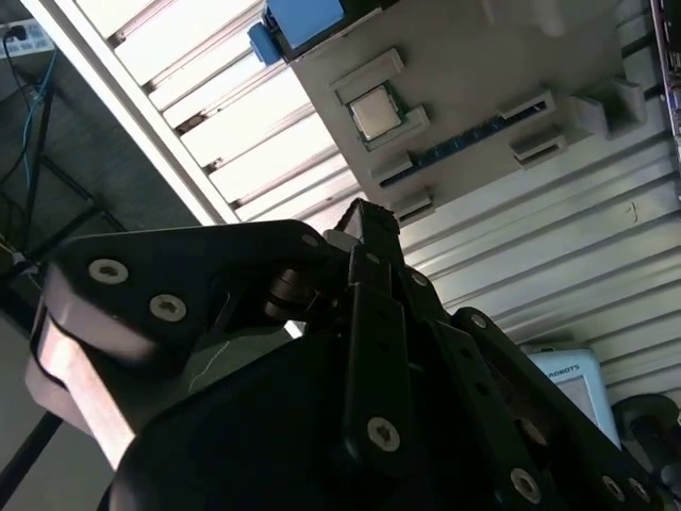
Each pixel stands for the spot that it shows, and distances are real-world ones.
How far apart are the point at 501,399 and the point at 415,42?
0.291m

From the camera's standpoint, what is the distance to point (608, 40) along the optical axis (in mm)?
304

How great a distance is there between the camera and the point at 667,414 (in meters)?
0.499

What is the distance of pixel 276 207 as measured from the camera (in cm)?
39.5

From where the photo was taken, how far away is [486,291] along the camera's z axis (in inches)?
16.96

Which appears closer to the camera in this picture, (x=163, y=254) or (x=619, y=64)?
(x=163, y=254)

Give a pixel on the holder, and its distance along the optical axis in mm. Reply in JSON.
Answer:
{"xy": [479, 64], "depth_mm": 315}

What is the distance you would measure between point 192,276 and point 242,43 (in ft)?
0.962

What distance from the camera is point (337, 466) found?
63 millimetres

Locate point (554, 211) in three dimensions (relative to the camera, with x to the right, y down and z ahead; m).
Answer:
(0.197, -0.038, 0.382)

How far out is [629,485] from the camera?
3.33 inches

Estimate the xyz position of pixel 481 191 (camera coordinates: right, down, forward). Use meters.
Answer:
(0.127, -0.056, 0.375)

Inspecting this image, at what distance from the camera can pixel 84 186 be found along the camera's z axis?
4.254 feet

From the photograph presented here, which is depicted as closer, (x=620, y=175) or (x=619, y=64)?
(x=619, y=64)

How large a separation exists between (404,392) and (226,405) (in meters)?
0.031

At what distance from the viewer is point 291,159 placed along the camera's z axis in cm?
37.0

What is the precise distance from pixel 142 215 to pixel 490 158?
1.249m

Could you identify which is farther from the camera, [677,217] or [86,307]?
[677,217]
